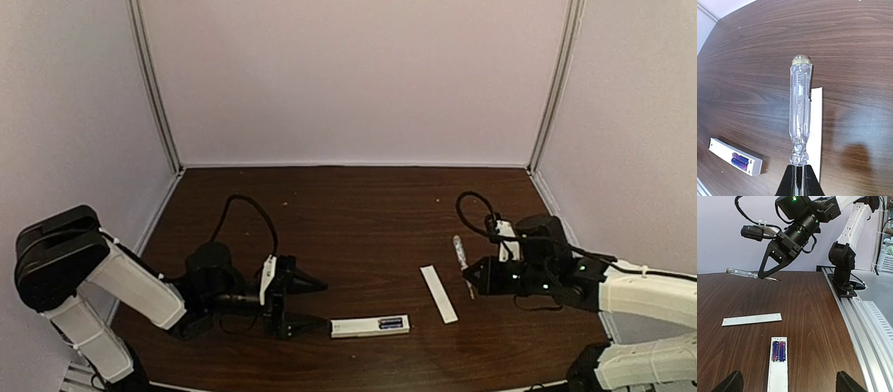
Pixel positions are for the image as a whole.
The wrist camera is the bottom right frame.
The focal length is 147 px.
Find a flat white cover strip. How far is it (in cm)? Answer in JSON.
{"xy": [751, 319], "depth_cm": 35.7}
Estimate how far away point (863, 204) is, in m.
0.39
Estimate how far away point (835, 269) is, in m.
0.50
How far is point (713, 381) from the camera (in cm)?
20.6
